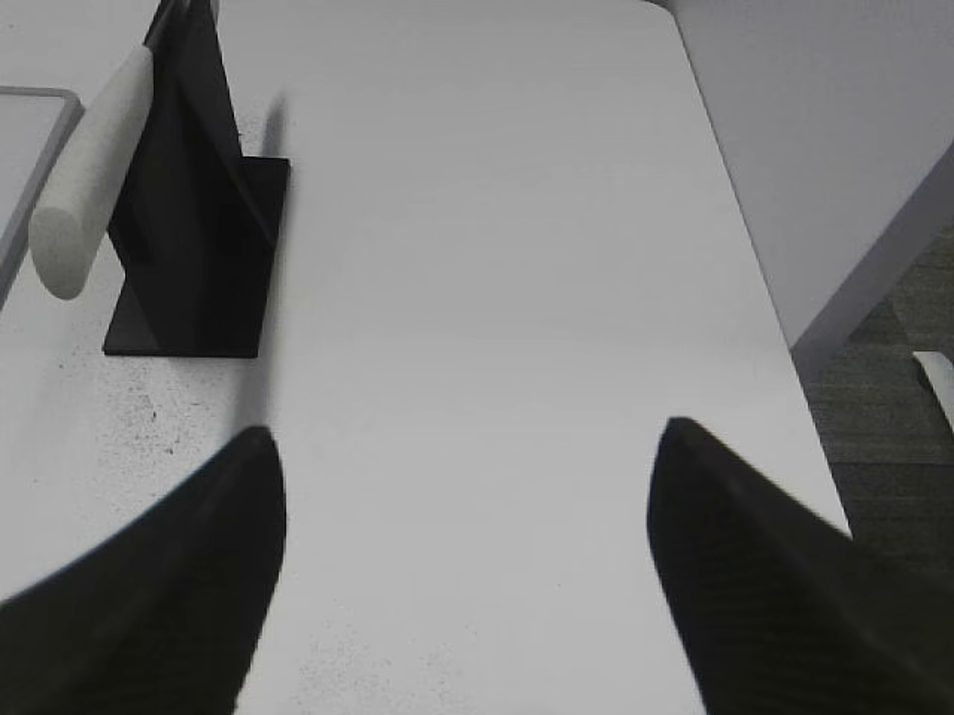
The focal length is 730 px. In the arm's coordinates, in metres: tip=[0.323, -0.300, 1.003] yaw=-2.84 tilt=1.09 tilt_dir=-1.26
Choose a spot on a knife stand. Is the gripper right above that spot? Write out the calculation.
Knife stand: pixel (187, 224)
Spot straight below the gripper: below the image
Offset right in the image ~ -0.140 m
Offset up in the image ~ 0.216 m
Image right, in the arm's axes = (cos(yaw), sin(yaw)) = (cos(-2.84), sin(-2.84)) = (-0.955, -0.297)
Image up, in the arm's axes = (-sin(yaw), cos(yaw)) = (0.297, -0.955)
Move = offset right * image right + offset up * image up = -0.140 * (-0.955, -0.297) + 0.216 * (0.297, -0.955) = (0.198, -0.165) m
New position = tip + move = (0.323, -0.300) + (0.198, -0.165) = (0.521, -0.465) m
Length of the move = sqrt(0.198**2 + (-0.165)**2) = 0.258 m
Lined up (within 0.02 m)? 0.258 >= 0.02, so no
